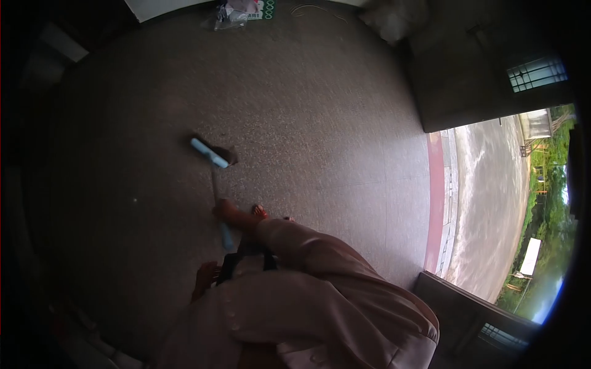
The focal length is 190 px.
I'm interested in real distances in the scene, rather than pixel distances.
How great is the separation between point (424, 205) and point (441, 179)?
396 millimetres

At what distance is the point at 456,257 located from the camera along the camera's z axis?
1896 mm

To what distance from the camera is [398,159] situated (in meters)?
1.459

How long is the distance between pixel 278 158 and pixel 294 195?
276 mm

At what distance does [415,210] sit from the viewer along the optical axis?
1.509m

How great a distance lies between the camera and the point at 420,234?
5.098 feet

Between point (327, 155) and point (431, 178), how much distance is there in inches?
46.46

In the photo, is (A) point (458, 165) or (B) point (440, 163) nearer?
(B) point (440, 163)

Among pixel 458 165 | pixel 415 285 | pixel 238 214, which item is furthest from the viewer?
pixel 458 165

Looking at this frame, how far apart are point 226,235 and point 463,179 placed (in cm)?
282.5

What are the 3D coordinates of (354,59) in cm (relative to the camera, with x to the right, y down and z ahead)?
(54.4, -103.9, 143.3)

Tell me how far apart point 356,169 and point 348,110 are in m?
0.468

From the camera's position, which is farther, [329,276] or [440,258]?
[440,258]

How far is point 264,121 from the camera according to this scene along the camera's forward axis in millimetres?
1289

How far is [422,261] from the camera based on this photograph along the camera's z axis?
1.570 m

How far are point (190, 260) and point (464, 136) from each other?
11.604 feet

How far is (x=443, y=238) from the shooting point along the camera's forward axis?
165.2cm

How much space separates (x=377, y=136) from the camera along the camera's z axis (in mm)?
1415

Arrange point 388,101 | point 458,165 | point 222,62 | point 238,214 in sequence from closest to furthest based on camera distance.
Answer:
point 238,214 → point 222,62 → point 388,101 → point 458,165

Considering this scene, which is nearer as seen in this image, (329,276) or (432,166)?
(329,276)

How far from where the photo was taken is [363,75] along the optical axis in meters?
1.440

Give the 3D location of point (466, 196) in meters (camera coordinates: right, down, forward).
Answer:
(2.529, 0.343, 1.894)

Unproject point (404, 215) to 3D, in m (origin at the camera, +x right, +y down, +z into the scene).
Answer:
(1.008, 0.383, 1.491)
